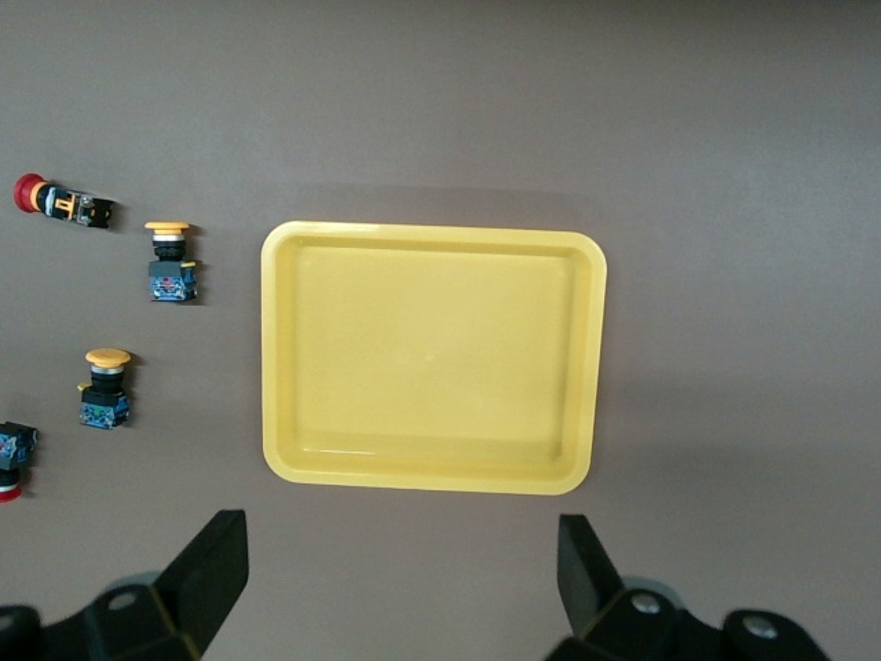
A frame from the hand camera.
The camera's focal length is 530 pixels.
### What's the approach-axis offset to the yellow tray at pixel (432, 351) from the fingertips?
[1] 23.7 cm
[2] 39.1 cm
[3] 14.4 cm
2

